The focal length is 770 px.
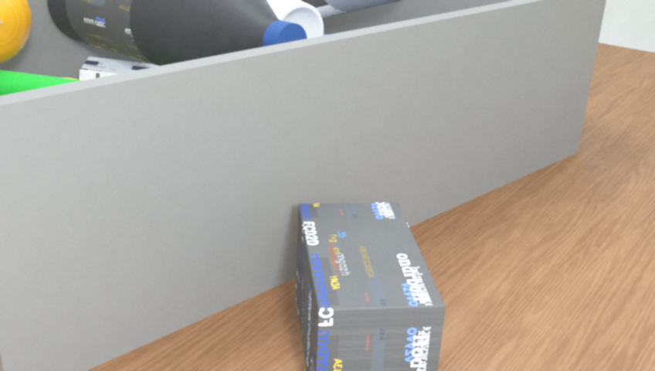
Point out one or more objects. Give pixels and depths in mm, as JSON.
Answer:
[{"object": "box", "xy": [364, 291], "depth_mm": 410}, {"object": "bottle", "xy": [172, 27], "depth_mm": 598}]

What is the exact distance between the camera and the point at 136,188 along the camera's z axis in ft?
1.433

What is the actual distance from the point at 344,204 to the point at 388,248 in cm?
6.2

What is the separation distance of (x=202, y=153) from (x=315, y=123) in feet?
0.300

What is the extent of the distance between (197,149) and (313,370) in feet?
0.475

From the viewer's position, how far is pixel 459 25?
594mm

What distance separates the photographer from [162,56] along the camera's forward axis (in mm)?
631

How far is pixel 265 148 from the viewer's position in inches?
19.51

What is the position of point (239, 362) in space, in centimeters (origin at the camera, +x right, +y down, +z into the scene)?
(-5.4, 10.7, 46.8)

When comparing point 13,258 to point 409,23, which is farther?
point 409,23

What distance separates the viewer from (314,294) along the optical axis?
41.1 centimetres

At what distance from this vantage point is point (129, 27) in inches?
25.42

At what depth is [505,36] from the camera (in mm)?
643

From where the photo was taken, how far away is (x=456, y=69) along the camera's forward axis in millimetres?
610

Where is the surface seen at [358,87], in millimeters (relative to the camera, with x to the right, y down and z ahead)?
(22, -68, 538)

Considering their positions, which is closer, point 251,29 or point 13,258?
point 13,258

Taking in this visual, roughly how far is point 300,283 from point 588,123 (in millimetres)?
525

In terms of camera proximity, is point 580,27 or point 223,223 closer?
point 223,223
